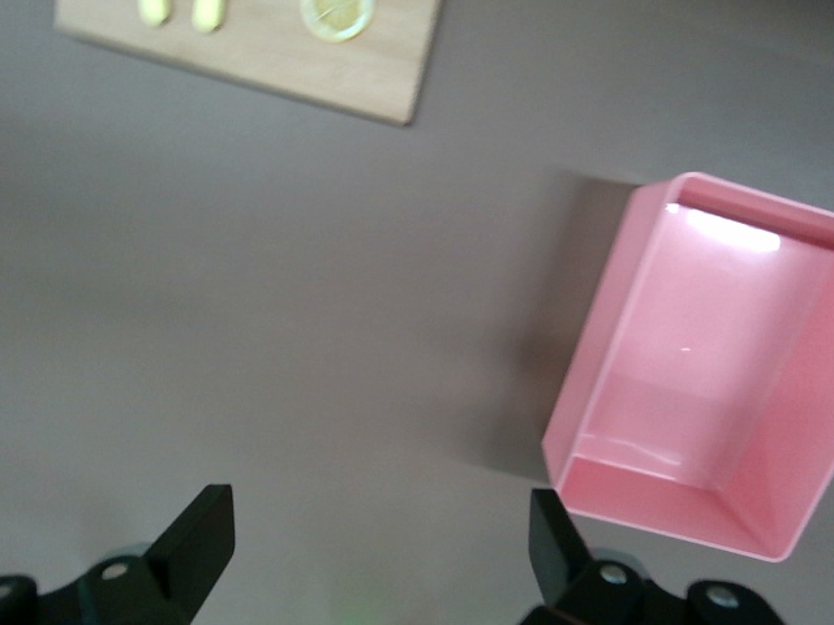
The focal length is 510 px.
up or down, gripper frame, gripper line to the cutting board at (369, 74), how far
Roughly is fine. Answer in a sentence.
In the eye-in-hand camera, the up/down gap between the gripper's aim and the cutting board is 246 millimeters up.
how far ahead of the gripper tips is the cutting board along its axis
Roughly is fine. Answer in a sentence.
In the gripper's forward direction, the gap from the tips to the cutting board measures 334 millimeters.
Lateral offset direction of the cutting board relative to the TCP: left or right? Answer in a sentence.
To center on the cutting board, the arm must translate left.
